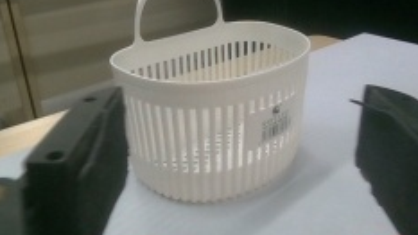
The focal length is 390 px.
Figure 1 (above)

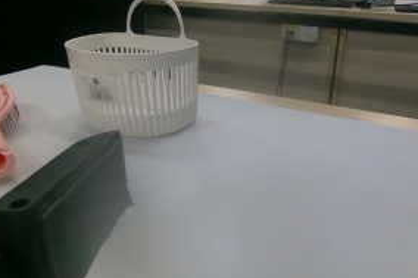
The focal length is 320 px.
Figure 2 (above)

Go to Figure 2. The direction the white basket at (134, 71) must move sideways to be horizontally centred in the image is right.
